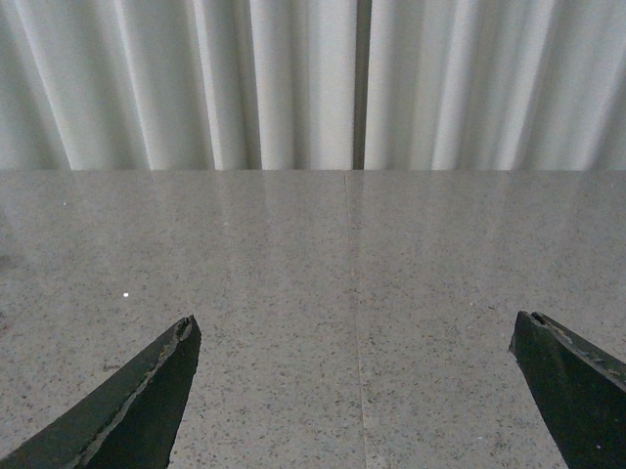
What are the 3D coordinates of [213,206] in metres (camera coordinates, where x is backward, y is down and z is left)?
(-0.540, -0.045, 0.138)

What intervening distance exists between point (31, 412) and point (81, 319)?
0.094m

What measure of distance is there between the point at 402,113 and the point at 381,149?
0.064m

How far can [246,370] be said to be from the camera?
29.3 cm

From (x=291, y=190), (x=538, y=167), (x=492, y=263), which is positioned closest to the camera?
(x=492, y=263)

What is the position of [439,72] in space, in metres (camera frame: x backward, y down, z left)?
(-0.594, -0.256, -0.193)

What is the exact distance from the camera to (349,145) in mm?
644

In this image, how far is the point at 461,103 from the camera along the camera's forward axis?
23.85 inches

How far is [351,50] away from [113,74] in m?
0.387

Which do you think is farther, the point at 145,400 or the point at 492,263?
the point at 492,263

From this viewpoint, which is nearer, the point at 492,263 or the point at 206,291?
the point at 206,291

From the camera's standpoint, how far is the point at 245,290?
0.378 m

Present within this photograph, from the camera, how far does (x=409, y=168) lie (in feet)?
2.242

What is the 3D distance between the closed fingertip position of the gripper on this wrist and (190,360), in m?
0.039

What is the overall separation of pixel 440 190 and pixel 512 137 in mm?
177

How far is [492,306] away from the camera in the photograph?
13.96 inches

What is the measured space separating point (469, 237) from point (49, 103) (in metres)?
0.686

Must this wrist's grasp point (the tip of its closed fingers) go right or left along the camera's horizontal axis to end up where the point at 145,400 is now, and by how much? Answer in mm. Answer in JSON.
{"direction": "left", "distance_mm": 40}

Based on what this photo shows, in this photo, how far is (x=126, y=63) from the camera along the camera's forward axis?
608 mm

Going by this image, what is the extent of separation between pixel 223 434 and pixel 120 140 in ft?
1.979

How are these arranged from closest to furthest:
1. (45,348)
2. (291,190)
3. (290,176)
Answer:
(45,348)
(291,190)
(290,176)

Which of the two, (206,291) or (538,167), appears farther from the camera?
(538,167)

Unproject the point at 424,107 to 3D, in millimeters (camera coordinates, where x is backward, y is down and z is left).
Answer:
(-626, -212, -180)

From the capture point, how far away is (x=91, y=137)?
0.660 metres

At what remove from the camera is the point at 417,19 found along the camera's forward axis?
56.2 centimetres

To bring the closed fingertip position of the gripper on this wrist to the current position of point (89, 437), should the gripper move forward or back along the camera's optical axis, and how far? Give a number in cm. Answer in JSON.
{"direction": "back", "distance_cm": 4.0}

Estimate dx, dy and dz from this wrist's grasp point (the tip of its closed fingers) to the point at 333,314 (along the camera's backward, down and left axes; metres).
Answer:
(-0.247, 0.044, -0.009)
